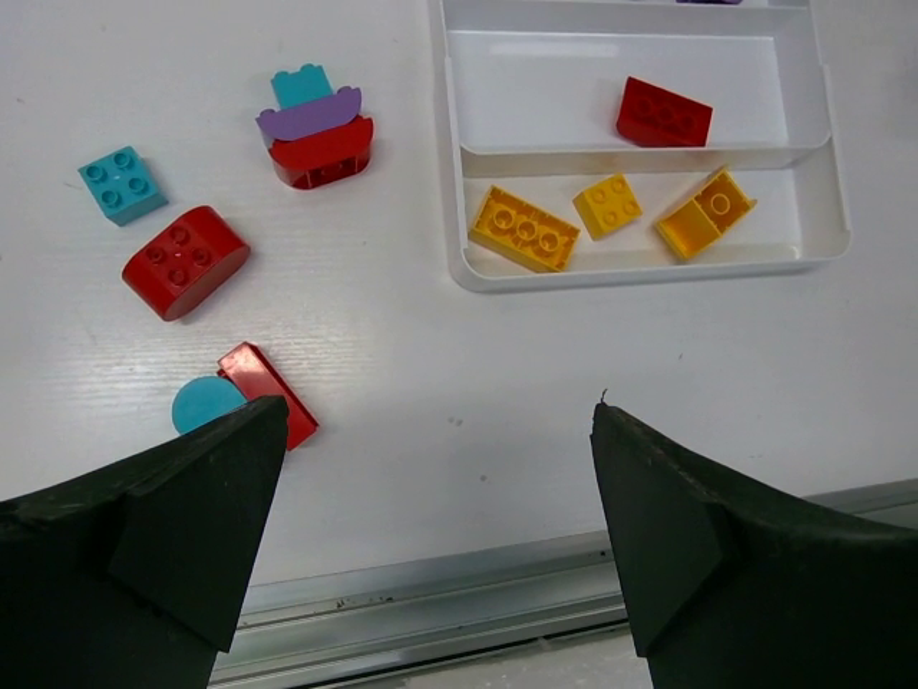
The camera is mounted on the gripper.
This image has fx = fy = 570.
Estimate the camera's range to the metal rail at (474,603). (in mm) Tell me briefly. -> The metal rail at (474,603) lies at roughly 361 mm from the camera.
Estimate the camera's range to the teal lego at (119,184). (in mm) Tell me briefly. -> The teal lego at (119,184) lies at roughly 312 mm from the camera.
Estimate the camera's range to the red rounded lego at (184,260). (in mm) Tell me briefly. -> The red rounded lego at (184,260) lies at roughly 299 mm from the camera.
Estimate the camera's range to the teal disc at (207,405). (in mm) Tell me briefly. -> The teal disc at (207,405) lies at roughly 303 mm from the camera.
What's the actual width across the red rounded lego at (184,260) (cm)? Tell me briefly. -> The red rounded lego at (184,260) has a width of 4.2 cm.
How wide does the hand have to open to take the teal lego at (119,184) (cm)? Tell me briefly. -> The teal lego at (119,184) measures 3.3 cm across.
